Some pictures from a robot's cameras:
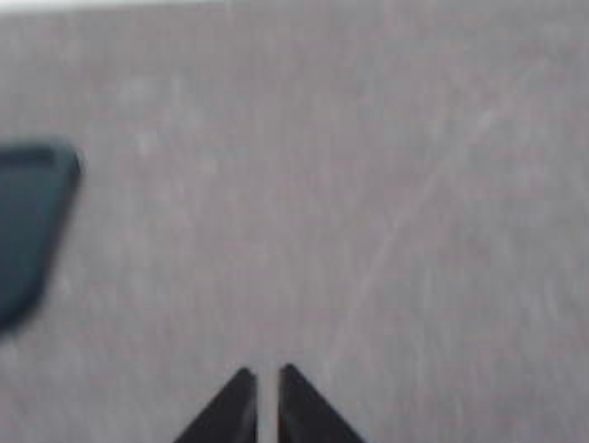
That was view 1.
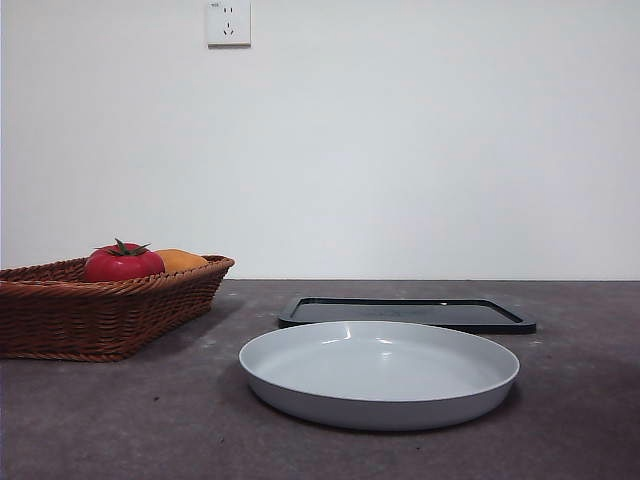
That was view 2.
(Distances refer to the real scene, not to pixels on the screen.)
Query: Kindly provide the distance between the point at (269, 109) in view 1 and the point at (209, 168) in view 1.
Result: 8.3 cm
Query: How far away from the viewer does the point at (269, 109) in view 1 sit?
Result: 49.8 cm
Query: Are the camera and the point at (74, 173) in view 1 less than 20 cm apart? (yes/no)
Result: No
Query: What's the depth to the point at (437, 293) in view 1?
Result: 33.7 cm
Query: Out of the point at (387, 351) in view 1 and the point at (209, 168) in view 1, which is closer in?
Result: The point at (387, 351) in view 1
